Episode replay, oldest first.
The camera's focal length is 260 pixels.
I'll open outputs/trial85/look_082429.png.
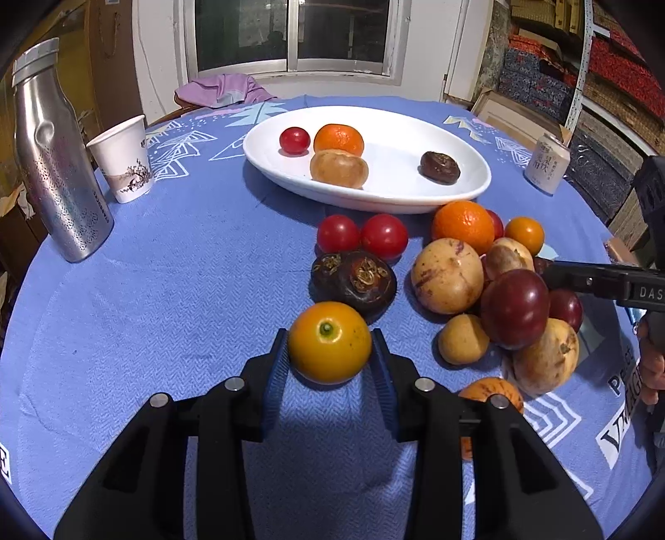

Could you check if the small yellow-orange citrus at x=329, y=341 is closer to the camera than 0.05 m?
No.

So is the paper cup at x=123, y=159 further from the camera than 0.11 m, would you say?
Yes.

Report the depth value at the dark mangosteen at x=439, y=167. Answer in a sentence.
It's 0.215 m away.

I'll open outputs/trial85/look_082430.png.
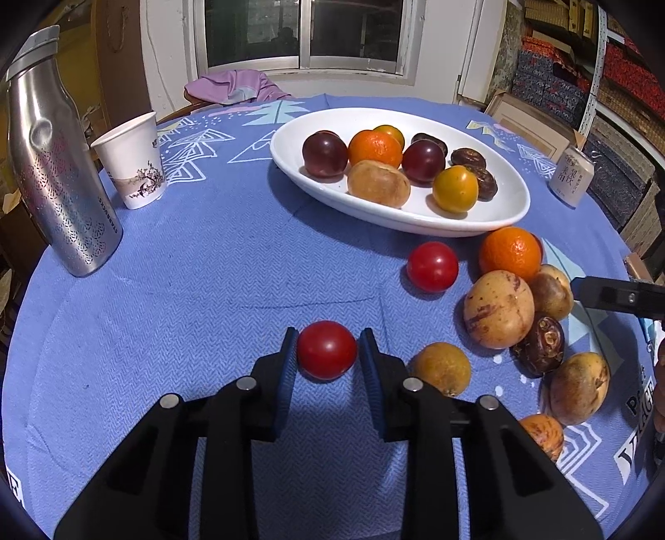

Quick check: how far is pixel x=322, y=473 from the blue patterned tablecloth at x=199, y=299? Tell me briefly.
0.115 m

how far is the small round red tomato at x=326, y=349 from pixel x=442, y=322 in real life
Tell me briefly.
~0.075 m

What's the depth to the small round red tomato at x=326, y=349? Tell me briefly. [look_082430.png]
Roughly 0.104 m.

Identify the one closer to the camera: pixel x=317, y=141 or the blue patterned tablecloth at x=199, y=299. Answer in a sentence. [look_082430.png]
The blue patterned tablecloth at x=199, y=299 is in front.

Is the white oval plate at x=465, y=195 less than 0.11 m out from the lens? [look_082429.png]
No.

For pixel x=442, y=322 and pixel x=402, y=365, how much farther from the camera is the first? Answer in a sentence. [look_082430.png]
My estimate is 0.045 m.

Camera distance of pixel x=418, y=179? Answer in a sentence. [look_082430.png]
I'd estimate 0.205 m.

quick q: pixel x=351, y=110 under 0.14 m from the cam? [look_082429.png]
No.

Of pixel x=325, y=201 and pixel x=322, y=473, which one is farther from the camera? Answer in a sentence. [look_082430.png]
Pixel x=325, y=201 is further.

